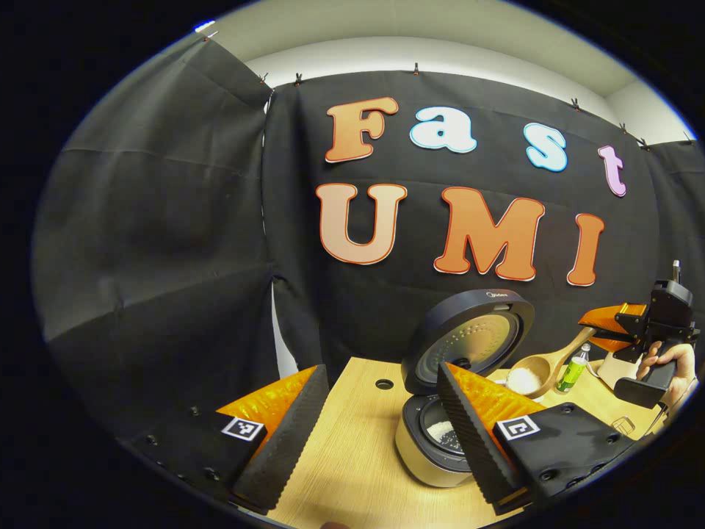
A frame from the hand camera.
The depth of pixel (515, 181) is 24.4 inches.
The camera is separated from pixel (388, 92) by 27.4 inches.
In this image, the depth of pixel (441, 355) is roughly 14.0 inches.
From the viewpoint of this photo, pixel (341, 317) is 38.1 inches away.
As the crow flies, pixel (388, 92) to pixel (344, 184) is 19.6 inches.
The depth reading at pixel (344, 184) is 32.2 inches.
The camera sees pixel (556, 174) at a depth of 21.8 inches.
